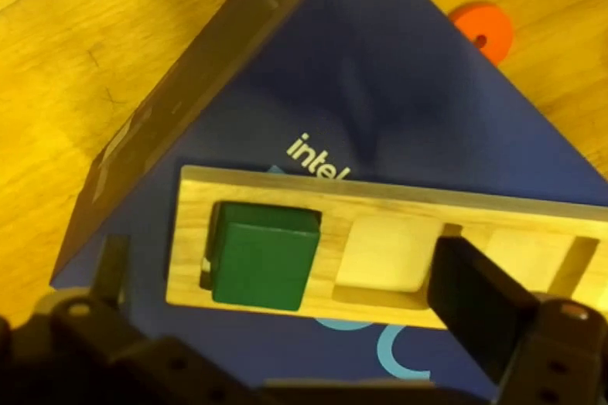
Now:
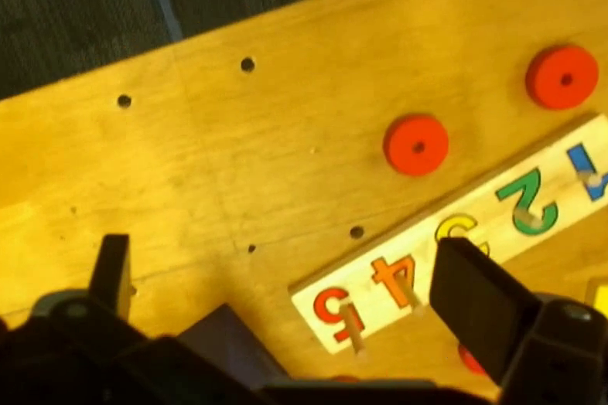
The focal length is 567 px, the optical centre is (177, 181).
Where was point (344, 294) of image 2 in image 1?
out of view
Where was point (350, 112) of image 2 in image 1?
out of view
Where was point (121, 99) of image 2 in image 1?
out of view
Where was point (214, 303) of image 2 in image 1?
out of view
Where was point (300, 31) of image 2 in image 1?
out of view
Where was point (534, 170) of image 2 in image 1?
out of view
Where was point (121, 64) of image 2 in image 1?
out of view
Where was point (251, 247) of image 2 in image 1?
out of view
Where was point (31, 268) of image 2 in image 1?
out of view
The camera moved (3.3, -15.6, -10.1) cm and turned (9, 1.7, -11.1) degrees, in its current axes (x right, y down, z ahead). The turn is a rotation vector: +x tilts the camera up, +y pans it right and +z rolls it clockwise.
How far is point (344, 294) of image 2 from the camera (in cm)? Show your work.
In image 1: out of view, so can't triangulate
Estimated depth ≈ 37.4 cm
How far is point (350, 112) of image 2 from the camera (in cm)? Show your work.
In image 1: out of view, so can't triangulate
Estimated depth ≈ 34.8 cm
